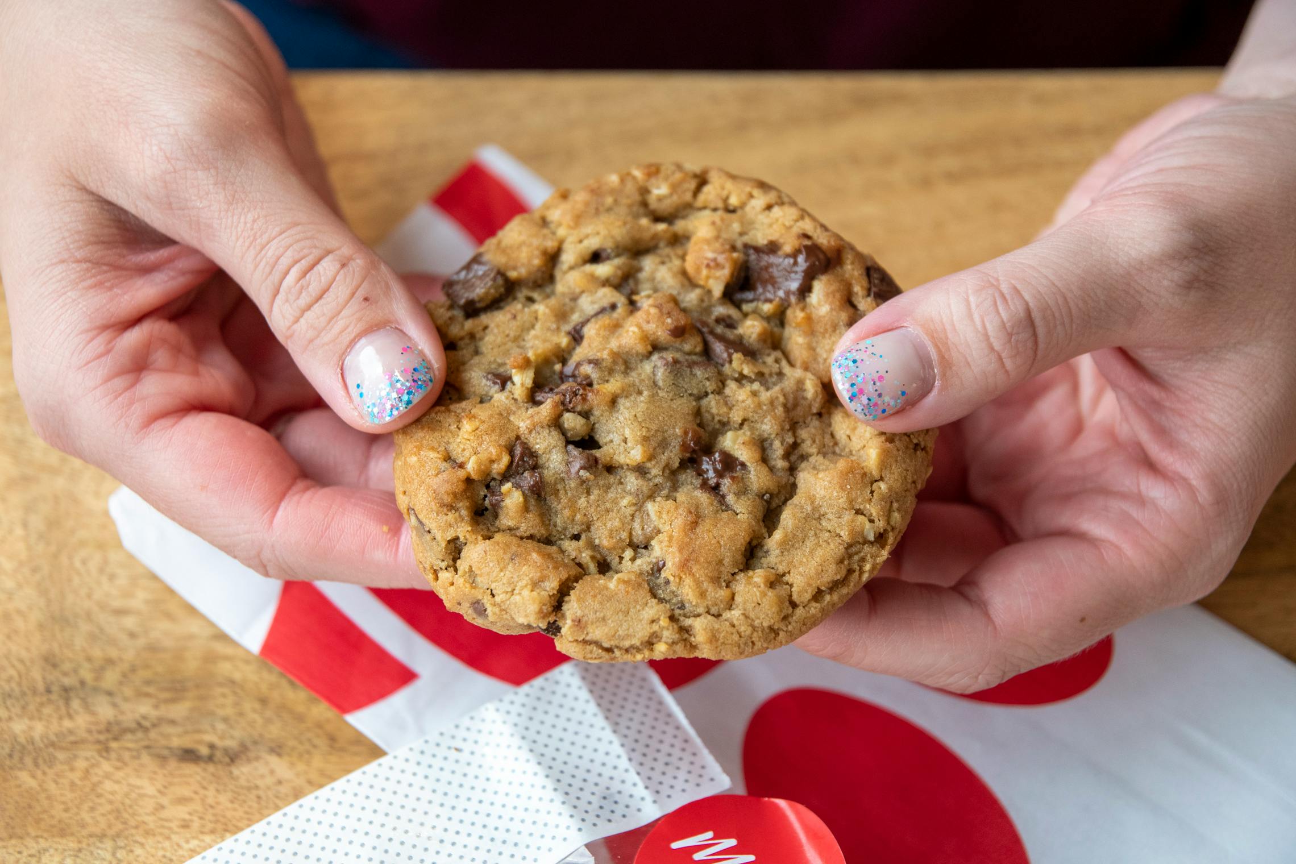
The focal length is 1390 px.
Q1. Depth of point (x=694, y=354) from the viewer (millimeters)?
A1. Approximately 199 mm.

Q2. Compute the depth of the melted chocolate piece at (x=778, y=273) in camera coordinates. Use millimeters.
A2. Around 206 mm.

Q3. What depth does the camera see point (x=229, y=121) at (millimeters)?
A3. 209 mm, roughly.

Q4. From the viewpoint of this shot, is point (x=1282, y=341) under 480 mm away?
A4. yes

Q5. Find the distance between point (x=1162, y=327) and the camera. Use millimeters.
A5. I'd estimate 202 mm.

